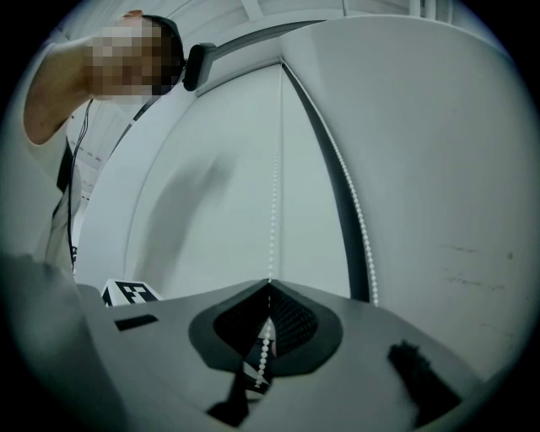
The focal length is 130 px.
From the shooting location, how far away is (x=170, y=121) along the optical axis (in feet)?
1.838
